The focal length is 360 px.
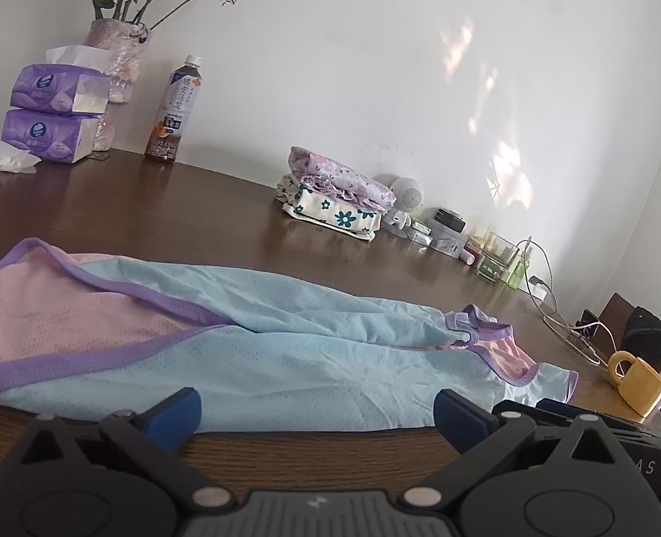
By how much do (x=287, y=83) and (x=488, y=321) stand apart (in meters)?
0.584

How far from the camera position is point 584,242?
115.6cm

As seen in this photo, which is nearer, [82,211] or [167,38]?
[82,211]

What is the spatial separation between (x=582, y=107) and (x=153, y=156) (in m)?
1.246

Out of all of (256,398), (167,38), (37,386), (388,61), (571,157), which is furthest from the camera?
(571,157)

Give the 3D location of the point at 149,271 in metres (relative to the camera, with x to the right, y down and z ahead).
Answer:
(-0.123, 0.000, 0.224)

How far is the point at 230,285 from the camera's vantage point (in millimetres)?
262

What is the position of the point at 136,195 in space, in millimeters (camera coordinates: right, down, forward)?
(-234, -94, 386)

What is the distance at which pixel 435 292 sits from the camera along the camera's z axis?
0.503m

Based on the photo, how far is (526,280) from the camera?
942mm

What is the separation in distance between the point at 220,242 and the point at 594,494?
0.352 meters

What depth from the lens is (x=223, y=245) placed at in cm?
34.7

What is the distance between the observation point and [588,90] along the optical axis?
2.842ft

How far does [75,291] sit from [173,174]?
40.8 centimetres

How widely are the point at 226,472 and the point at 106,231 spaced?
24.6 centimetres

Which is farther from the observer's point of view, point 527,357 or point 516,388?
point 527,357

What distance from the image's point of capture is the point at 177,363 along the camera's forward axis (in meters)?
0.167

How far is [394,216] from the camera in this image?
2.672 feet

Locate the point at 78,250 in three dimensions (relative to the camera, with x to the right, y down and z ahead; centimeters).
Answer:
(-19.3, -1.9, 22.7)

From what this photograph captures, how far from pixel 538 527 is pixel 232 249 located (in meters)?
0.338

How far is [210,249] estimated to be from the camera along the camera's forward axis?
32.6cm

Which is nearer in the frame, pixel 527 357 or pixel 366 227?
pixel 527 357

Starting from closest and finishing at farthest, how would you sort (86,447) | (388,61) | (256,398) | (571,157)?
(86,447) < (256,398) < (388,61) < (571,157)
